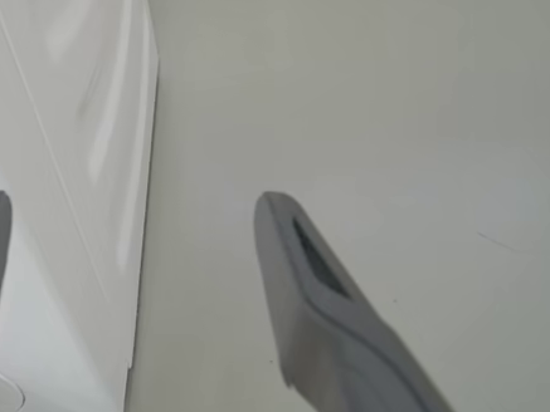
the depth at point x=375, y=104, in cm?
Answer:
65.0 centimeters.
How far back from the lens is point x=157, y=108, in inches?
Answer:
26.1 inches.
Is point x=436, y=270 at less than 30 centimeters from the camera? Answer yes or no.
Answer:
No.
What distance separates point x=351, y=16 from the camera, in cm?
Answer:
74.8 centimeters.
